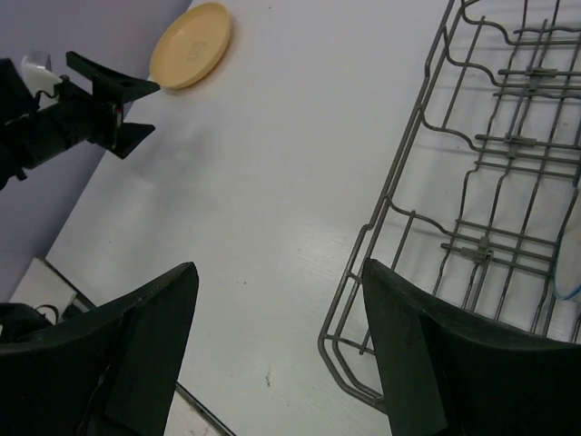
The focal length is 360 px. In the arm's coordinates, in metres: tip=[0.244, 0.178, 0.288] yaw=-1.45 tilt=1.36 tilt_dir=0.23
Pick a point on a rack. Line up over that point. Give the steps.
Rack: at (475, 208)
Going straight down, the gripper lands at: (407, 341)
Gap right in the picture ≈ 0.090 m
Gap up in the picture ≈ 0.126 m
Picture right, in the arm's axes = (cos(yaw), sin(yaw)) = (cos(-1.45), sin(-1.45)) = (0.121, -0.993)
Picture up, in the arm's axes = (-sin(yaw), cos(yaw)) = (0.993, 0.121)
Move = gap right × picture right + gap up × picture up = 0.090 × (0.121, -0.993) + 0.126 × (0.993, 0.121) = (0.136, -0.074) m
New position = tip + move = (0.244, 0.178) + (0.136, -0.074) = (0.380, 0.104) m
Length of the move = √(0.136² + (-0.074)²) = 0.155 m
Already lined up (within 0.02 m)? 0.155 ≥ 0.02, so no
